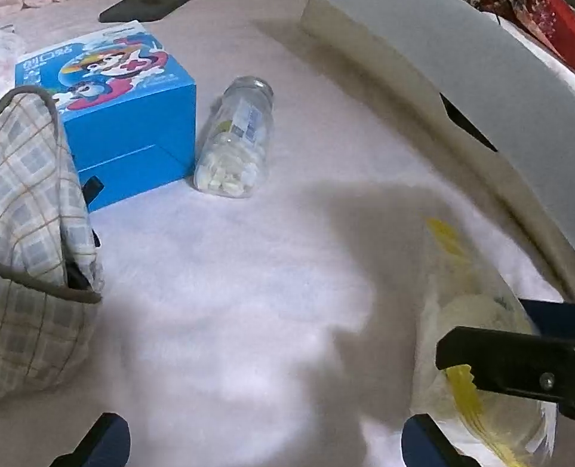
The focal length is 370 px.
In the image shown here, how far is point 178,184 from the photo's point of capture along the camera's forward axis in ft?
0.608

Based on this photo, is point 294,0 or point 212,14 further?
point 294,0

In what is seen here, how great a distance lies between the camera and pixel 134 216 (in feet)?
0.551

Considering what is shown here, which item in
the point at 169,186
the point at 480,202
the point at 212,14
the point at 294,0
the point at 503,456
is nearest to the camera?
the point at 503,456

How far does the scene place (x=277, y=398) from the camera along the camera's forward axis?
0.127 meters

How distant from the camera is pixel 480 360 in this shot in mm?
92

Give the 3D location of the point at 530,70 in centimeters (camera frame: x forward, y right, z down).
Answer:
(15.3, 12.9, -9.6)

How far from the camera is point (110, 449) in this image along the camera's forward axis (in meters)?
0.081

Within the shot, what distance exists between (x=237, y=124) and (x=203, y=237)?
0.059 meters

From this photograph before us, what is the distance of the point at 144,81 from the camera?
0.145 m

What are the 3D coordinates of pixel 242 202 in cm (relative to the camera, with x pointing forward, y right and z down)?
(18.4, -2.2, -1.6)

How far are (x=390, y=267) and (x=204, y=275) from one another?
0.088 m

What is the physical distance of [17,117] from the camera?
0.087 m

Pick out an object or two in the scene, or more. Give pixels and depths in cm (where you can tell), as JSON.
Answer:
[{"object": "plaid fabric pouch", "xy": [5, 272], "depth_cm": 8.7}, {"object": "white box wall", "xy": [482, 99], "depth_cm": 18.1}, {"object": "clear pill bottle", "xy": [234, 141]}, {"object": "black phone", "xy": [151, 2]}, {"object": "blue cartoon-printed carton", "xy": [124, 99], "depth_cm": 13.5}]

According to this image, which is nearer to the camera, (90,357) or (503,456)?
(503,456)

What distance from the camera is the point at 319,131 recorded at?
234 millimetres

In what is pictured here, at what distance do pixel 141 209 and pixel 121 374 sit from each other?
0.272ft

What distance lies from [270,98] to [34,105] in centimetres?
14.9
